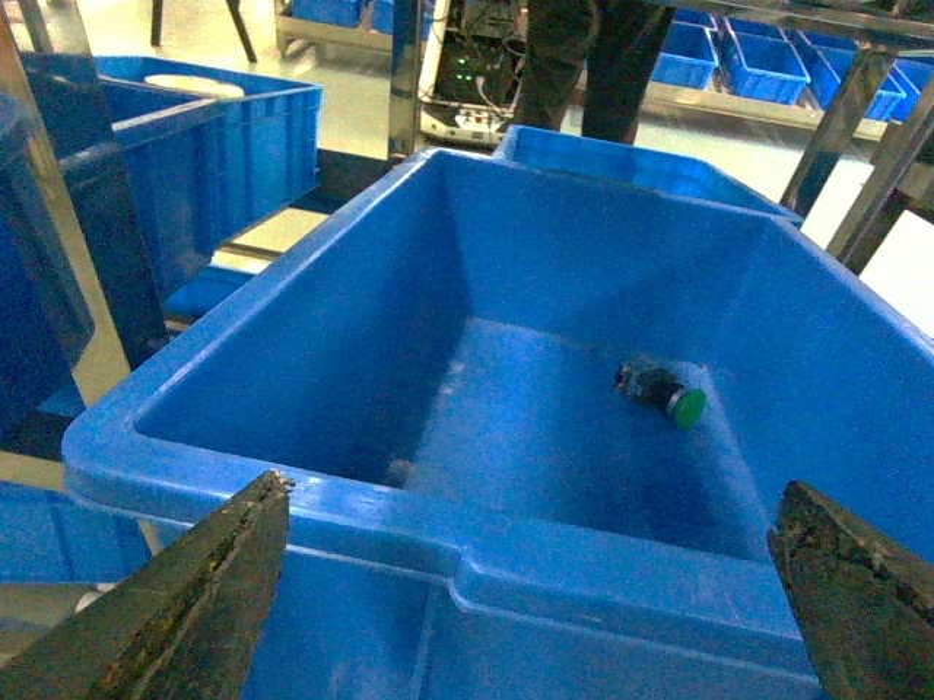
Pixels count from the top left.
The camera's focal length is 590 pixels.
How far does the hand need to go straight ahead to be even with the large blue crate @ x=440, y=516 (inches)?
~1.5 in

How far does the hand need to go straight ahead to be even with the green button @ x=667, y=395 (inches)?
~13.9 in

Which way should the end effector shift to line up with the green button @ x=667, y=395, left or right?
right

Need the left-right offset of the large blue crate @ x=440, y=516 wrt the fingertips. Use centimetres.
left: 1.9 cm

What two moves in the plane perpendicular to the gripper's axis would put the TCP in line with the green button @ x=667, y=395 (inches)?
right: 6.0 in and down: 8.4 in

